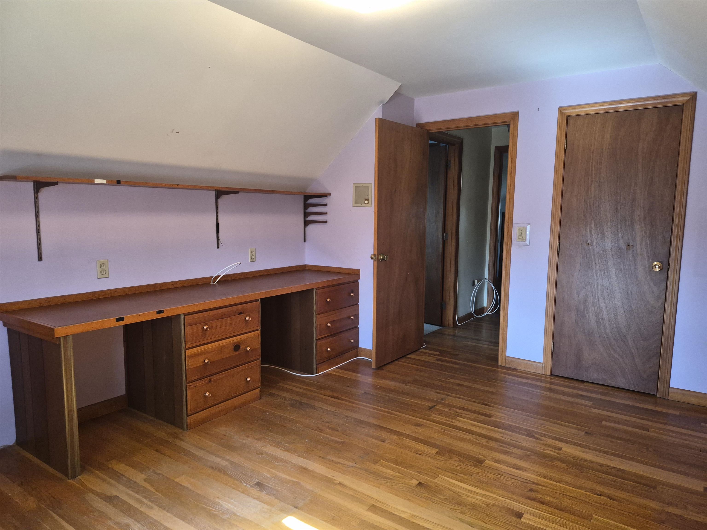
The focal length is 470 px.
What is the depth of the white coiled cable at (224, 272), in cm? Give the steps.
Edge pixels: (211, 284), (240, 261)
True span ≈ 27.8 cm
Span in the image = √((240 - 211)² + (284 - 261)²) = 37 px
Distance from the camera = focal length · true span / span in the image = 470 · 27.8 / 37 = 353.1 cm
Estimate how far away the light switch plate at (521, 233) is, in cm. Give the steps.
Edge pixels: (521, 223), (521, 245)
True span ≈ 18.5 cm
Span in the image = 245 - 223 = 22 px
Distance from the camera = focal length · true span / span in the image = 470 · 18.5 / 22 = 395.2 cm
